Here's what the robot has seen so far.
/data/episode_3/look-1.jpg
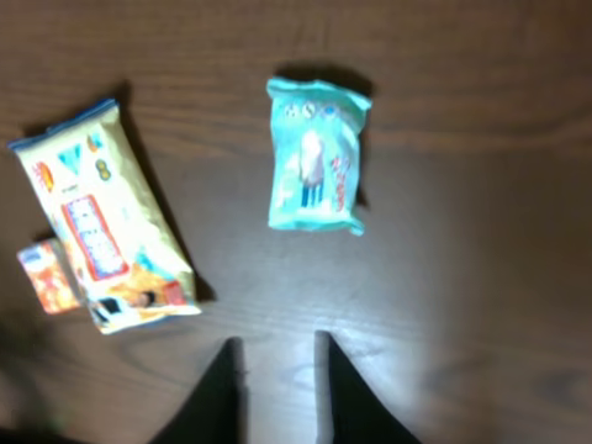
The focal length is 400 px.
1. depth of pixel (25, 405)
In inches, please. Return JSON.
{"value_in": 19.6}
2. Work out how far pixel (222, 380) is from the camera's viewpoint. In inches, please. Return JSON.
{"value_in": 2.7}
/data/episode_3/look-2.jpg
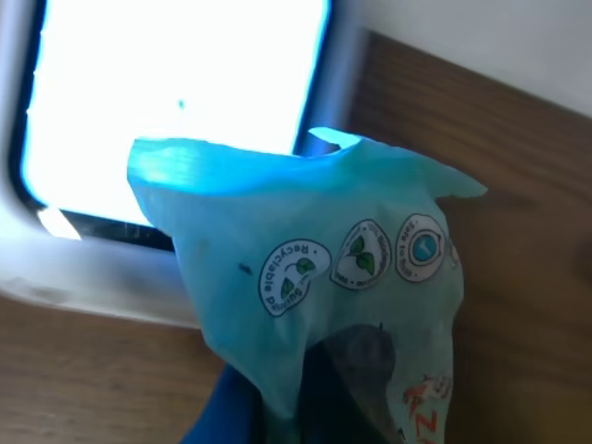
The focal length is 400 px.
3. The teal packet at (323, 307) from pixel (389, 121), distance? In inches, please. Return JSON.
{"value_in": 6.1}
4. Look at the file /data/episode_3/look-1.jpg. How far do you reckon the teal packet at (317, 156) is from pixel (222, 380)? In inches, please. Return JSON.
{"value_in": 10.0}
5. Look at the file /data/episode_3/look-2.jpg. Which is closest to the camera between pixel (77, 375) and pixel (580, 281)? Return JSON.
{"value": "pixel (77, 375)"}
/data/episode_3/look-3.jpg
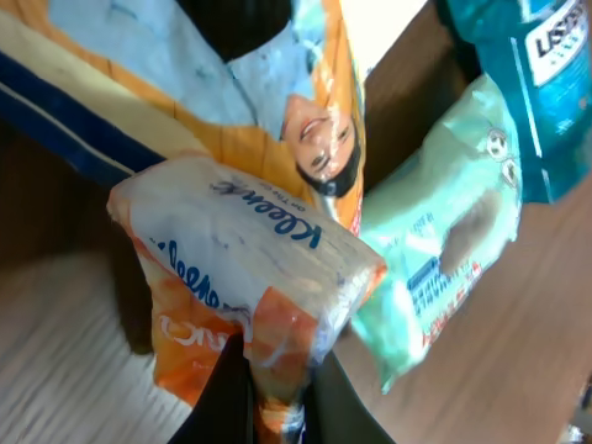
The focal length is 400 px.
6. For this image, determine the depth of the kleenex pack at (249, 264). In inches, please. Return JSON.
{"value_in": 2.9}
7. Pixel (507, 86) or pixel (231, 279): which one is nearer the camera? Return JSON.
{"value": "pixel (231, 279)"}
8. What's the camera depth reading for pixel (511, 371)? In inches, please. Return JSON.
{"value_in": 11.7}
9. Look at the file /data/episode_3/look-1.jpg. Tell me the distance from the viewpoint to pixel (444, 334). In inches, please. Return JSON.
{"value_in": 14.5}
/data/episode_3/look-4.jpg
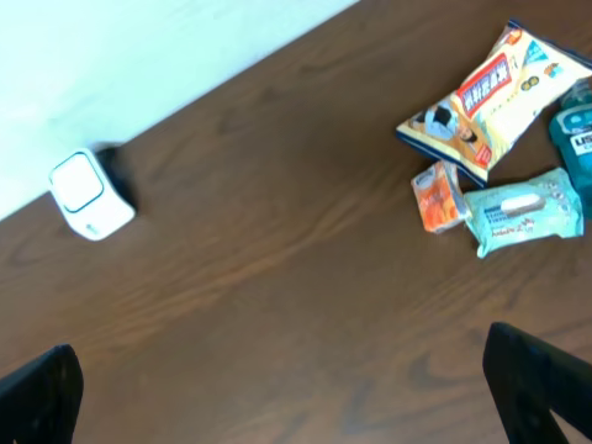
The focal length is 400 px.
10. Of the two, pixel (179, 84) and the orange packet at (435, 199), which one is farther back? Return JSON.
{"value": "pixel (179, 84)"}
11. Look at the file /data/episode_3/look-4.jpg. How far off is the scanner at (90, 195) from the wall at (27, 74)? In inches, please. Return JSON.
{"value_in": 7.2}
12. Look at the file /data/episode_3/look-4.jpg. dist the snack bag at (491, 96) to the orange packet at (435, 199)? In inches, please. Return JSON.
{"value_in": 6.0}
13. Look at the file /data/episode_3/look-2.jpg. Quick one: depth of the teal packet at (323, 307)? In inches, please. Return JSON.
{"value_in": 3.0}
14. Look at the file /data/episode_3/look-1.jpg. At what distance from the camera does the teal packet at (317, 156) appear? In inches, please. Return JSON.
{"value_in": 12.2}
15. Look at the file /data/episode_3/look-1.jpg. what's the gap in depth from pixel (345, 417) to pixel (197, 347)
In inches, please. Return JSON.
{"value_in": 14.1}
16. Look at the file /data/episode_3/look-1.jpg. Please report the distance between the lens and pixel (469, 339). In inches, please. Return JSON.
{"value_in": 14.4}
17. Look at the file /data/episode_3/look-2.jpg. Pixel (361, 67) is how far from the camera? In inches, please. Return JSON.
{"value_in": 8.2}
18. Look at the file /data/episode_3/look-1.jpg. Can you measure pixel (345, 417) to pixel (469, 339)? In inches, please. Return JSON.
{"value_in": 13.6}
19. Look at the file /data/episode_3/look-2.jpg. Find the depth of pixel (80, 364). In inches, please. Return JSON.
{"value_in": 5.7}
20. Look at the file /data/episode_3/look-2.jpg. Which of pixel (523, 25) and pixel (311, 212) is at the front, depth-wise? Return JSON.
{"value": "pixel (311, 212)"}
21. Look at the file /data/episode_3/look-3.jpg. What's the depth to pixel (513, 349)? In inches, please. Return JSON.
{"value_in": 11.6}
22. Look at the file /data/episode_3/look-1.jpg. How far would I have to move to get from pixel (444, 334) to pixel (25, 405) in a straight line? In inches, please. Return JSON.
{"value_in": 20.6}
